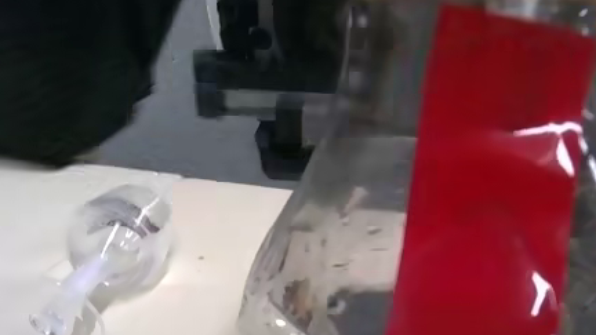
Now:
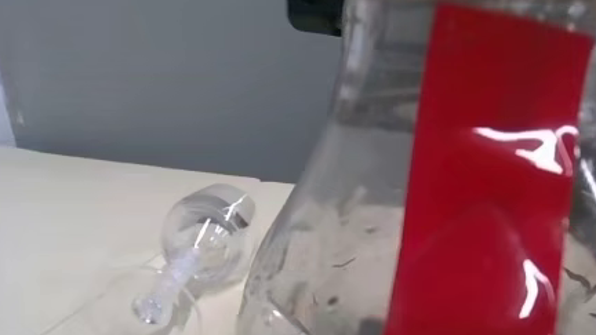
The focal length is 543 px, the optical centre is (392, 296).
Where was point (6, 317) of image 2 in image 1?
out of view
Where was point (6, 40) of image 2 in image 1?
out of view
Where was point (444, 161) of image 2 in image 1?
on the gripper
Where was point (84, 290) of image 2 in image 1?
out of view
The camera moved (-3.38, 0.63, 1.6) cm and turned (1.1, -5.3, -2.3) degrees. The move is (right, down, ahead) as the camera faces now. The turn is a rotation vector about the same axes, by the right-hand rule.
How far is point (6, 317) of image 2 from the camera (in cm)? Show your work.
Match in image 1: out of view, so can't triangulate
Estimated depth ≈ 36.5 cm
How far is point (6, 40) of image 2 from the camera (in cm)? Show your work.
Match in image 1: out of view, so can't triangulate
Estimated depth ≈ 71.4 cm
